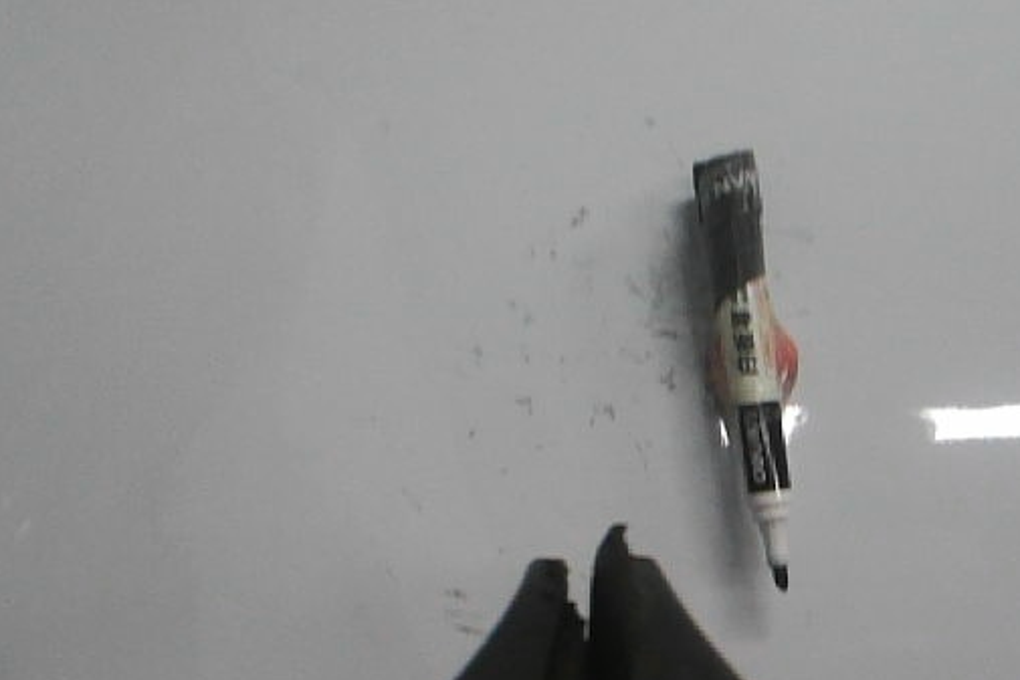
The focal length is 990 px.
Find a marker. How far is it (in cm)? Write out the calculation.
Position in the image: (728, 194)
Opposite edges: (725, 156), (772, 573)
Apparent span = √((772 - 725)² + (573 - 156)²) = 420 px
Physical span ≈ 13.5 cm
Depth = focal length · physical span / apparent span = 990 · 13.5 / 420 = 31.8 cm
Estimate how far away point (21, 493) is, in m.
0.355
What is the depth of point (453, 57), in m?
0.358
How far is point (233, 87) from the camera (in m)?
0.362
